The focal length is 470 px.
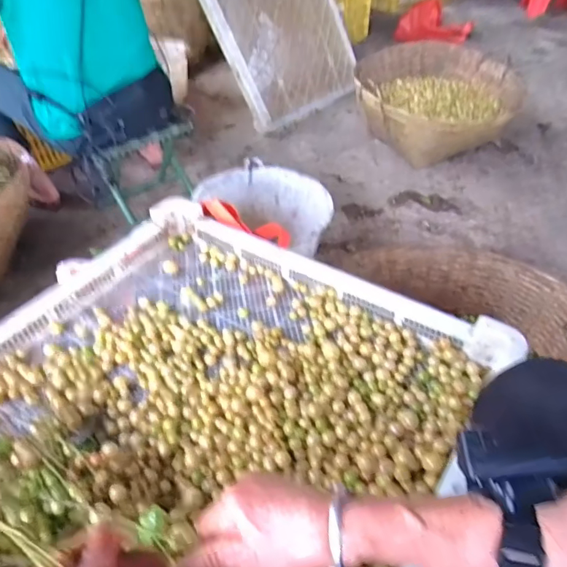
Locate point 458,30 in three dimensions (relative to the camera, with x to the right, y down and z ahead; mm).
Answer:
(761, -1103, 2056)

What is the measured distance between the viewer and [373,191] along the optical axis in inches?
52.10

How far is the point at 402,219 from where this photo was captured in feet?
4.13

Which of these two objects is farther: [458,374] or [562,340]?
[562,340]

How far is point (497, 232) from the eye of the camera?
1.19 m

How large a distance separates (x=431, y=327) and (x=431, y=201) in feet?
2.53

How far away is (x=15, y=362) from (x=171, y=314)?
8.08 inches

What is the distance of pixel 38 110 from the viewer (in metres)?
1.07

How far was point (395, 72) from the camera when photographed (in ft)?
4.99

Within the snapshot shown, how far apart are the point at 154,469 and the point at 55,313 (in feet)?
0.94

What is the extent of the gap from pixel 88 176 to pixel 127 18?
36.1 centimetres

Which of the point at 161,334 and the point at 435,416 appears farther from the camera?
the point at 161,334

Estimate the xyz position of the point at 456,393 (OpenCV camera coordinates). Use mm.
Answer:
(197, 125, 537)

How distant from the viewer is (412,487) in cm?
45.5

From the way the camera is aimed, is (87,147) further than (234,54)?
No

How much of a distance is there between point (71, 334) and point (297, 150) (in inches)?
41.59

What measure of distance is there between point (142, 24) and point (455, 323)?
3.203 ft

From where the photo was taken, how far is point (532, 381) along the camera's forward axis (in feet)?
1.24

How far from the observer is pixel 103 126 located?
1.06 meters

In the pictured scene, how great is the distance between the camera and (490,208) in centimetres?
124.1

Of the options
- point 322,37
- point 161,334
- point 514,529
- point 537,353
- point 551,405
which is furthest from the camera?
point 322,37

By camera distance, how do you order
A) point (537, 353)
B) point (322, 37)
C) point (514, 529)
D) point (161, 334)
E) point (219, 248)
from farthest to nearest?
point (322, 37) > point (537, 353) > point (219, 248) > point (161, 334) > point (514, 529)

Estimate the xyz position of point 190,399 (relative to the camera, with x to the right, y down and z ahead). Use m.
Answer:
(-0.110, 0.137, 0.561)
